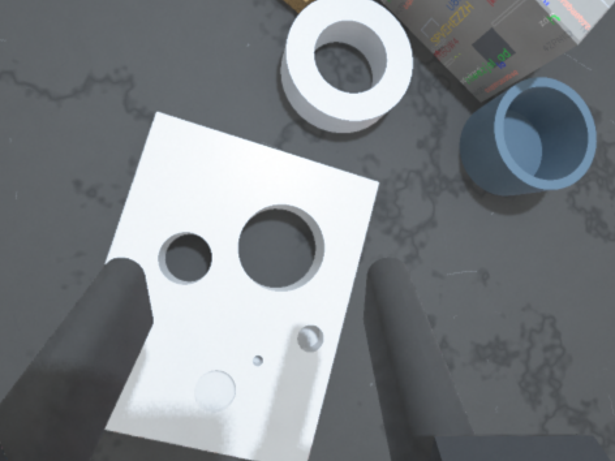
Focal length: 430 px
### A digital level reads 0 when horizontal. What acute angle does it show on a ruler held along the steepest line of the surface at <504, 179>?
88 degrees

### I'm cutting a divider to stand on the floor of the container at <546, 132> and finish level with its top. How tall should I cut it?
0.026m

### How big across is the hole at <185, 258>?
0.020m

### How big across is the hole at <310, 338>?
0.011m

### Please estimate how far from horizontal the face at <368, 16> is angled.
1 degree

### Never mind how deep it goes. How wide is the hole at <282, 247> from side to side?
0.034m

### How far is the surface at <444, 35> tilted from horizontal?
90 degrees

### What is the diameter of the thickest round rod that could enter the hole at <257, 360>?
0.004m

